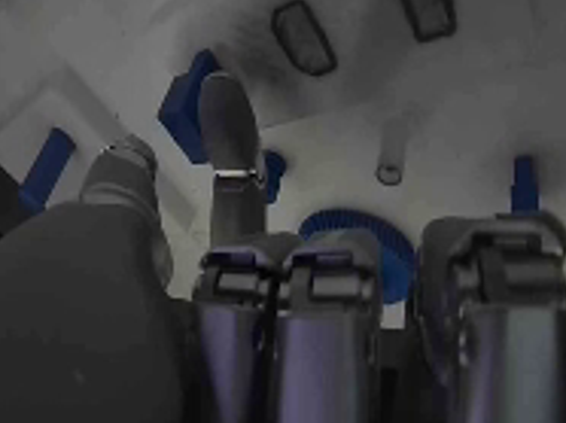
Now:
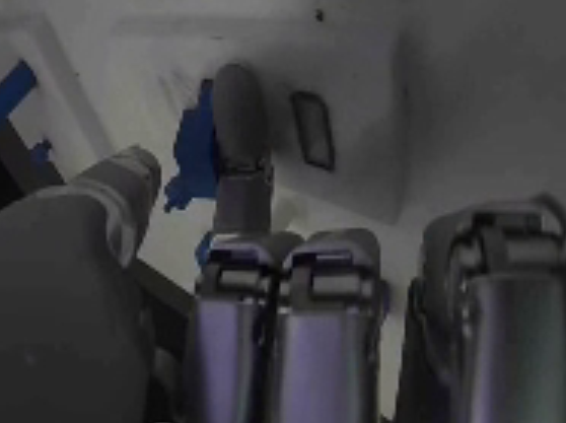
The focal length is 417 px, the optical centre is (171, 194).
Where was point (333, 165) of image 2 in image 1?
[453, 24]
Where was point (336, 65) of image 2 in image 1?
out of view
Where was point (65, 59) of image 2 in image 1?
[101, 105]
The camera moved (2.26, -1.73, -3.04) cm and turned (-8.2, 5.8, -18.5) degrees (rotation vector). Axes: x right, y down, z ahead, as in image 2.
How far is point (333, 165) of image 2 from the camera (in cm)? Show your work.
In image 1: (453, 24)
Lens distortion: too large to triangulate
Depth ≈ 12.5 cm
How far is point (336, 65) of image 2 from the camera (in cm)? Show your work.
In image 1: out of view, so can't triangulate
Depth ≈ 10.1 cm
